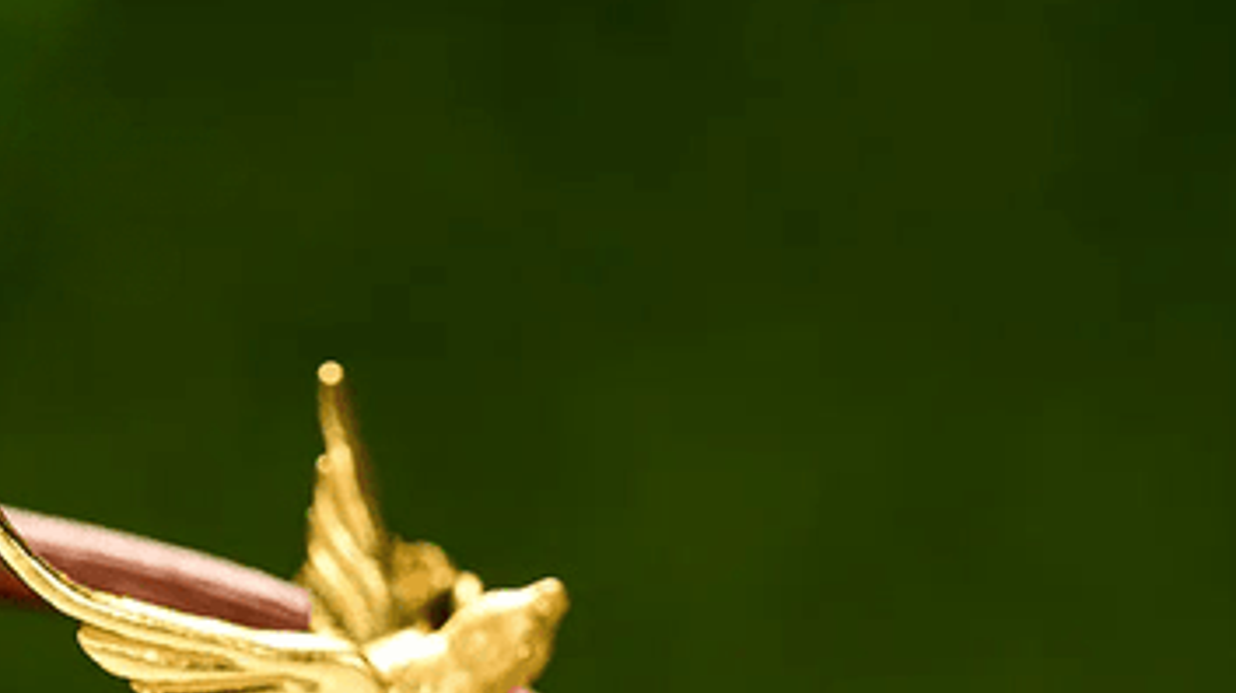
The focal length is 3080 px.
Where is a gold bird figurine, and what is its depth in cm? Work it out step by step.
Pixel: (316, 680)
Edges: (113, 673), (554, 624)
Span in pixels = sqrt((554 - 113)^2 + (673 - 624)^2) = 444 px
Real span: about 1.3 cm
Depth = focal length * real span / span in pixels = 3080 * 1.3 / 444 = 9.0 cm
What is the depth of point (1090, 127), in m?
0.119
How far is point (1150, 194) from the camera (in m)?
0.119
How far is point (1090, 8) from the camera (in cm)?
11.8
